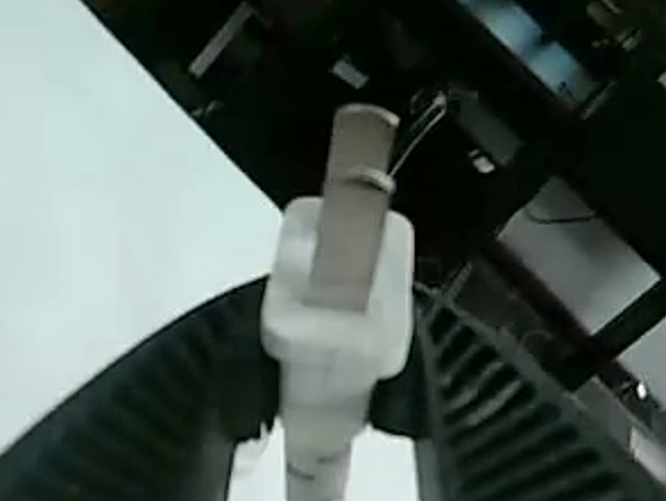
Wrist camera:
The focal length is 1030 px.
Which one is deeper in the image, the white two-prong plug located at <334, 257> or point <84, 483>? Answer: The white two-prong plug located at <334, 257>
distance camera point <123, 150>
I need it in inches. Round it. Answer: About 19 inches
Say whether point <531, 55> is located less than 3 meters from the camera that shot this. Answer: Yes
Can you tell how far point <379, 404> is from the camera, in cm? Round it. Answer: About 12 centimeters
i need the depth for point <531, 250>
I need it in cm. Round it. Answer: About 202 centimeters
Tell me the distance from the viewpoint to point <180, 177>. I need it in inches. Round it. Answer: About 20 inches
